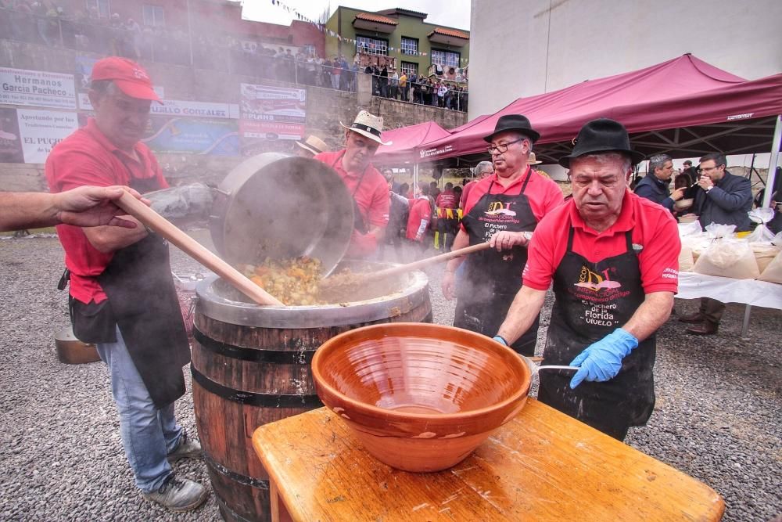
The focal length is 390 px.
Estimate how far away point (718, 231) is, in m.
4.664
